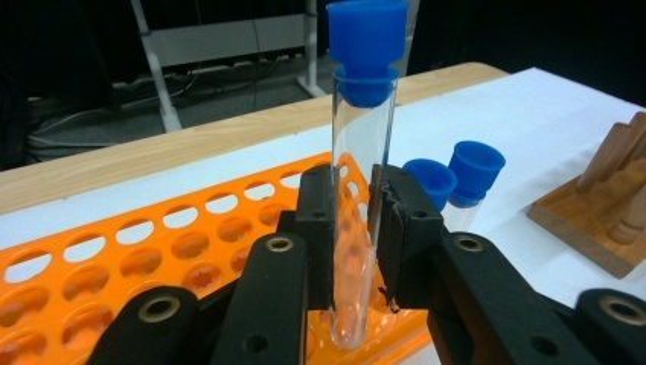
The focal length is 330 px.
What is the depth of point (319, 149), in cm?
31.2
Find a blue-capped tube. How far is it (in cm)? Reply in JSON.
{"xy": [366, 22], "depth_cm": 5.5}
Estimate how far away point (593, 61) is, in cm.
86.1
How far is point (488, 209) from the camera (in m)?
0.256
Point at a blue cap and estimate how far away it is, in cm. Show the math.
Position in the image: (476, 163)
Opposite edges: (452, 200), (486, 144)
Span in pixels = √((486 − 452)² + (200 − 144)²) = 66 px
True span ≈ 2.2 cm
Distance from the camera = focal length × true span ÷ span in pixels = 330 × 2.2 ÷ 66 = 11.0 cm
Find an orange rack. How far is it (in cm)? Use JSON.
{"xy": [175, 242], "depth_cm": 16.2}
